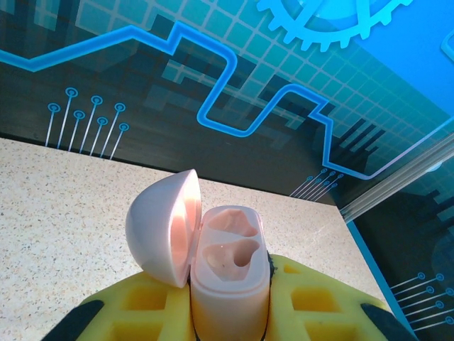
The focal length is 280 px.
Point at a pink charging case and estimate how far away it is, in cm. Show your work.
Location: (230, 280)
Edge pixels: (152, 184), (266, 321)
Span in pixels = √((266 − 152)² + (321 − 184)²) = 178 px
Actual span ≈ 4.6 cm
Distance from the camera = focal length × actual span ÷ span in pixels = 280 × 4.6 ÷ 178 = 7.2 cm
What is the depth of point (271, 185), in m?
0.746
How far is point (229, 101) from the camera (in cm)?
50.7
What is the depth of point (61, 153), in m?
0.492
